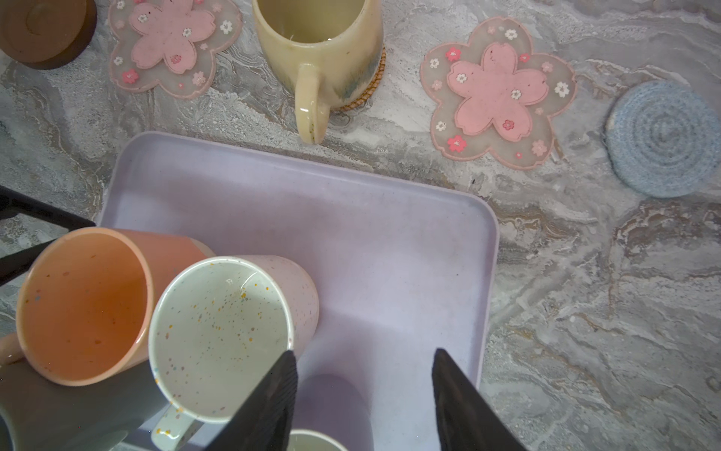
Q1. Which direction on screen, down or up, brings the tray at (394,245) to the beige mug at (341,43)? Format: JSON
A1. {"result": "up"}

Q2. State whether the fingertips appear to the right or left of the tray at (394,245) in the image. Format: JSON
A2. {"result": "left"}

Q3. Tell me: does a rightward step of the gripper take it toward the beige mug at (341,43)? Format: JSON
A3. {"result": false}

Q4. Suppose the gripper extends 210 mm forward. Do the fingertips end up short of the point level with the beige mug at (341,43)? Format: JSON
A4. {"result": false}

